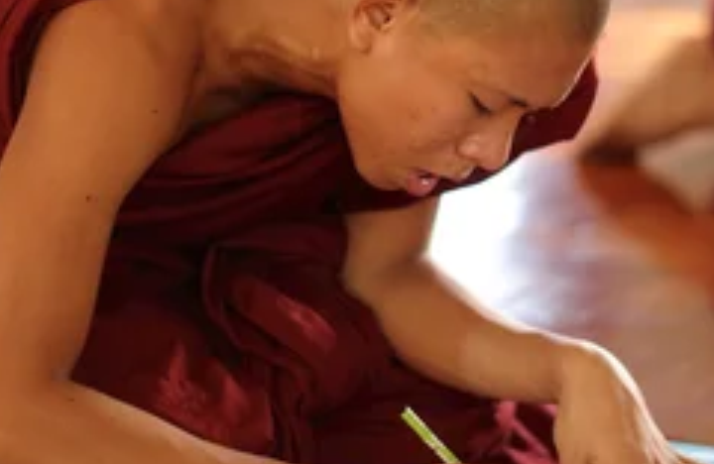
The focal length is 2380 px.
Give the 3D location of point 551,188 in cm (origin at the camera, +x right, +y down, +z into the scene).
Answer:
(26, -6, 321)

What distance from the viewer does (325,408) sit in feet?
6.50

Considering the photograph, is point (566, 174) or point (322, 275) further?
point (566, 174)

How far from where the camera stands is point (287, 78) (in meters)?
1.83

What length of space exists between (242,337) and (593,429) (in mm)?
336

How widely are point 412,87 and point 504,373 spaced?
1.30ft

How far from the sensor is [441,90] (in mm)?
1627

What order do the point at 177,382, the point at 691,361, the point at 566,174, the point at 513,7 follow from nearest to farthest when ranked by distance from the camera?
the point at 513,7
the point at 177,382
the point at 691,361
the point at 566,174

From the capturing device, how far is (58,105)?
1.70 meters

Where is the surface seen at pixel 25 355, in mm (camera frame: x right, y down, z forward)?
(-233, 87, 1692)

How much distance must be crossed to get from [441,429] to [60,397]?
1.43 ft

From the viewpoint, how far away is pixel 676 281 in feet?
9.10

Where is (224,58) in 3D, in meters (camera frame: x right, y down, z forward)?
(-0.10, -0.13, 1.82)

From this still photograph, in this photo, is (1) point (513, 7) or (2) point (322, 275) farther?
(2) point (322, 275)

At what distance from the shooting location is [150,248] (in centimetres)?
198

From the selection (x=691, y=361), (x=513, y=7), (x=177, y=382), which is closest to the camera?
(x=513, y=7)

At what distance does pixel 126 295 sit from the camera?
1958 millimetres

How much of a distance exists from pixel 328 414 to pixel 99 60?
16.8 inches

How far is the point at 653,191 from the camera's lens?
3201 millimetres

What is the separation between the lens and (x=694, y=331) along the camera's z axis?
2571 mm

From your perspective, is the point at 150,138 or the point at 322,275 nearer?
the point at 150,138

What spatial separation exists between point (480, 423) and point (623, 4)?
239cm

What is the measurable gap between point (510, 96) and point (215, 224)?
1.40ft
